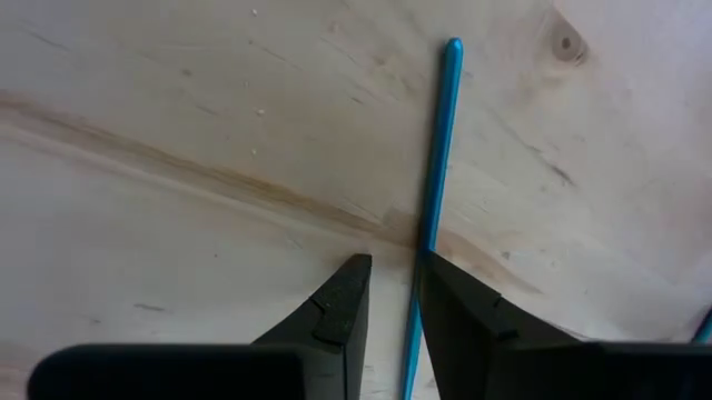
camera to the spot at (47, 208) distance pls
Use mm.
77 millimeters
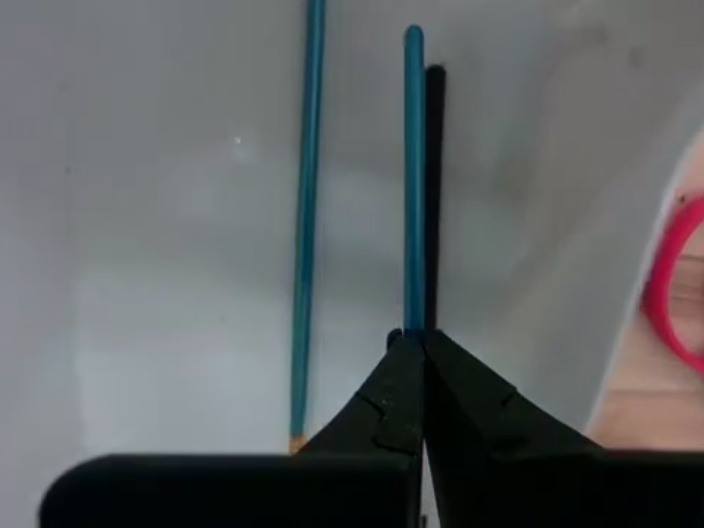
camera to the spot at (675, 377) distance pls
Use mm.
145 millimeters
